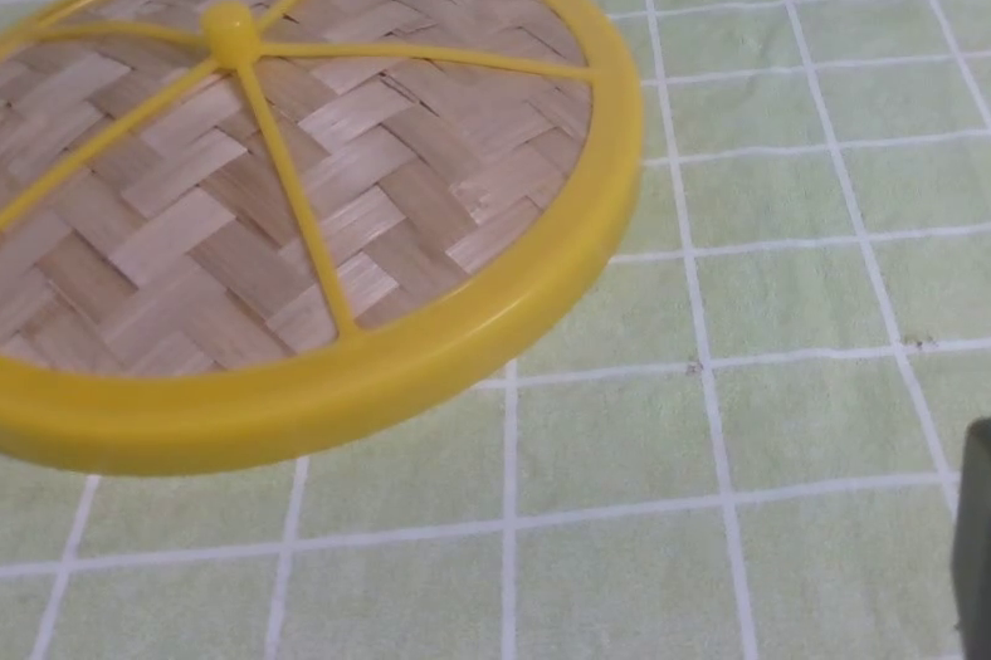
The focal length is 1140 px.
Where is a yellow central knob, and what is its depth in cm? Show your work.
Position in the image: (229, 20)
Edges: (219, 3), (245, 65)
Span in pixels = √((245 - 219)² + (65 - 3)²) = 67 px
Actual span ≈ 1.9 cm
Depth = focal length × actual span / span in pixels = 1140 × 1.9 / 67 = 32.3 cm
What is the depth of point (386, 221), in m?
0.29
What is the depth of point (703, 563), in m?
0.24
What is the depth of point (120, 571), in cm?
25.0
